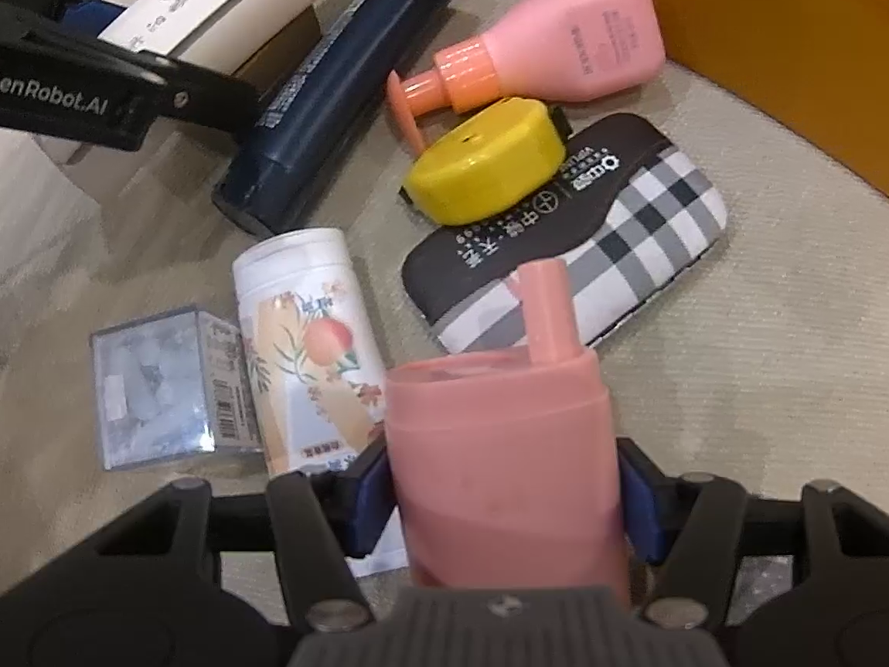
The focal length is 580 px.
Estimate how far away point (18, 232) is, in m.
0.211
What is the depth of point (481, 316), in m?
0.172
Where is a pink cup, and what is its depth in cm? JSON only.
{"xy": [502, 478], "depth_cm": 10.1}
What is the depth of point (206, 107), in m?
0.146
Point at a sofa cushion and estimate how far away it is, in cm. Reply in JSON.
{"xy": [864, 371], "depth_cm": 19.3}
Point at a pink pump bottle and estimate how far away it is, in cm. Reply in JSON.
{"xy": [571, 42], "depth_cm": 18.0}
